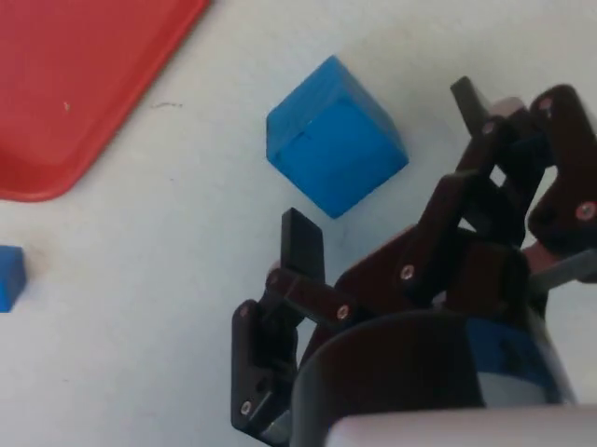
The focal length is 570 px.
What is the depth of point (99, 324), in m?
0.385
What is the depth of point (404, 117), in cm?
30.5
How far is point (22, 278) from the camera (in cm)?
35.1
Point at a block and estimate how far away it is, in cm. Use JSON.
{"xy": [334, 143], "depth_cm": 25.8}
